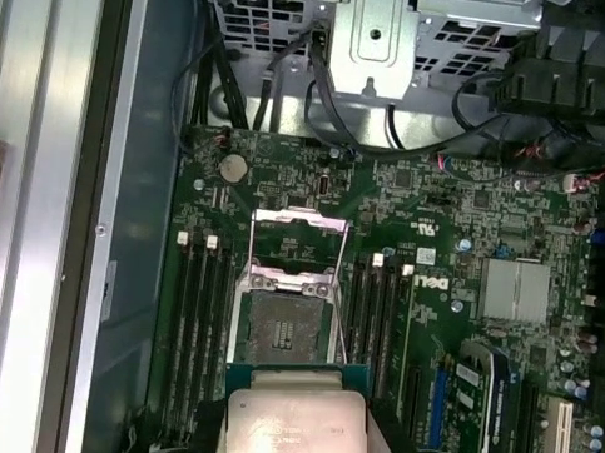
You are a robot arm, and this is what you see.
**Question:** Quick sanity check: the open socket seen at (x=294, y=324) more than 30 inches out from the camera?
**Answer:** Nope.

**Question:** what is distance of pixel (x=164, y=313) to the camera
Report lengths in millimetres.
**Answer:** The depth is 349 millimetres.

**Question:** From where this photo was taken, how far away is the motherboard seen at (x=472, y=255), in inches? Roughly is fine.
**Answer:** I'd say 14 inches.

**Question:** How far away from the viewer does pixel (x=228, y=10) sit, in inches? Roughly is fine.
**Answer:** About 12 inches.

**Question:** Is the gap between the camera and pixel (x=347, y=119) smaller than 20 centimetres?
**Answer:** Nope.

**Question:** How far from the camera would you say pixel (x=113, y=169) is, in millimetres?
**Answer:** I'd estimate 206 millimetres.

